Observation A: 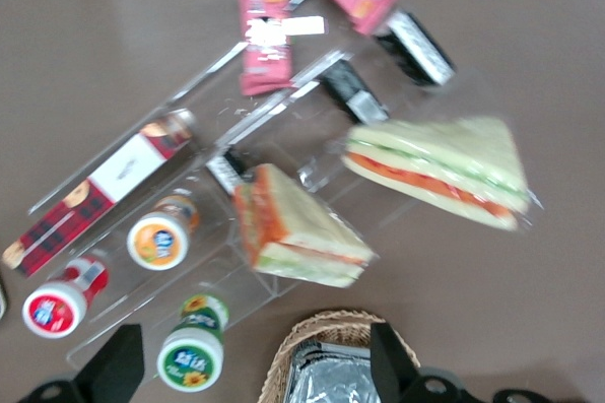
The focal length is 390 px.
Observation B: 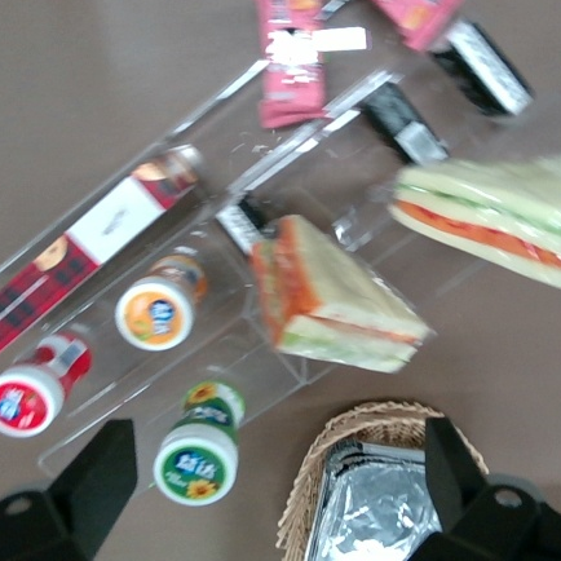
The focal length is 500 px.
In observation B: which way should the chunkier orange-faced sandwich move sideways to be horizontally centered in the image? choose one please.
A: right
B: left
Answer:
B
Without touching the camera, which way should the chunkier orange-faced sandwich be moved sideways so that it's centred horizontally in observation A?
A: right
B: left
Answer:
B
